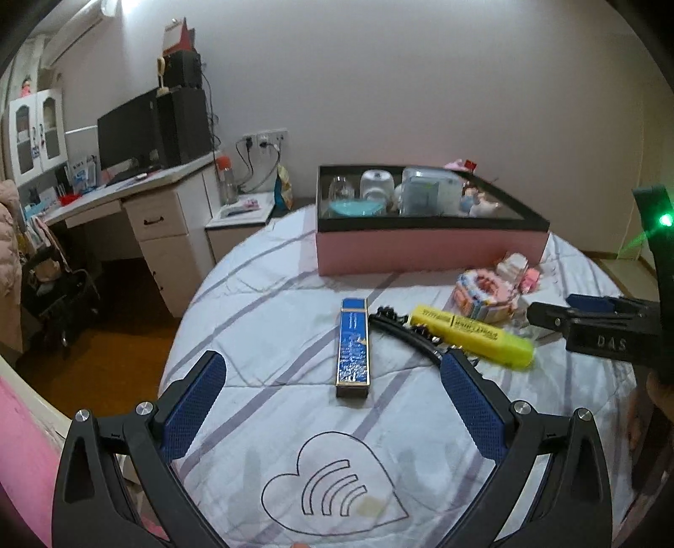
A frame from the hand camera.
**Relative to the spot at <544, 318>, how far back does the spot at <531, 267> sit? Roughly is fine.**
About 104 mm

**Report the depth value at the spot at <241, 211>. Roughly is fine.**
About 1127 mm

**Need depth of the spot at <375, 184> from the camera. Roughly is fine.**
About 344 mm

